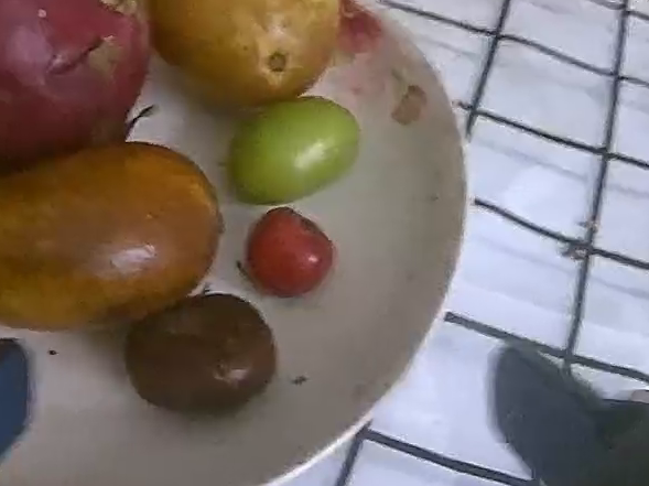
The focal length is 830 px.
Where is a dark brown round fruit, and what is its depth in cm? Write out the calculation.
Pixel: (202, 351)
Endpoints: (134, 389), (270, 328)
Size in pixels = sqrt((270 - 134)^2 + (389 - 328)^2) = 149 px
Physical size ≈ 3.4 cm
Depth = focal length * physical size / size in pixels = 830 * 3.4 / 149 = 18.9 cm
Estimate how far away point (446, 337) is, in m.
0.211
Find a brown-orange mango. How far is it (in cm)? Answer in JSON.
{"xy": [73, 235], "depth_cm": 18.0}
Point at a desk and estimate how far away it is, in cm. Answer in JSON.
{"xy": [607, 46], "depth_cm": 28.7}
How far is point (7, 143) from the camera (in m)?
0.196
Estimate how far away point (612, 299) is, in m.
0.219
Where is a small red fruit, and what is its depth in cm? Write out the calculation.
Pixel: (290, 251)
Endpoints: (254, 225), (317, 287)
Size in pixels = sqrt((317 - 254)^2 + (287 - 225)^2) = 88 px
Physical size ≈ 2.2 cm
Depth = focal length * physical size / size in pixels = 830 * 2.2 / 88 = 20.8 cm
